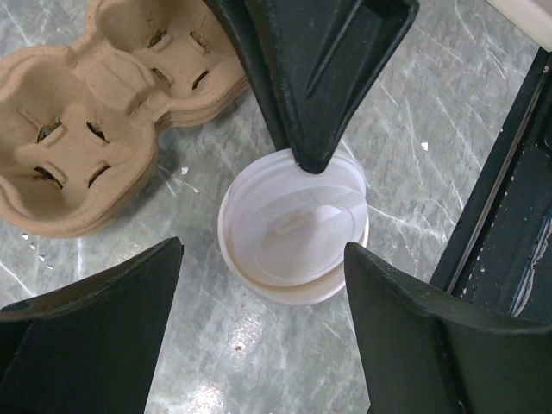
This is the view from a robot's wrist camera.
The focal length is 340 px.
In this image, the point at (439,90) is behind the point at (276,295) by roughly 7.3 in.
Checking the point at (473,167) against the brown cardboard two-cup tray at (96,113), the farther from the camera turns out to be the point at (473,167).
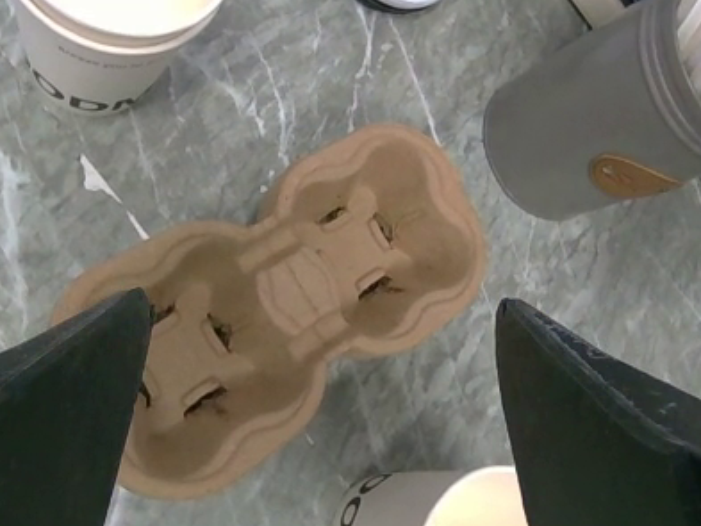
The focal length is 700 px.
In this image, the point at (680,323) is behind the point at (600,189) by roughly 4.1 in.
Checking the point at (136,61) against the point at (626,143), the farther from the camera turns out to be the point at (626,143).
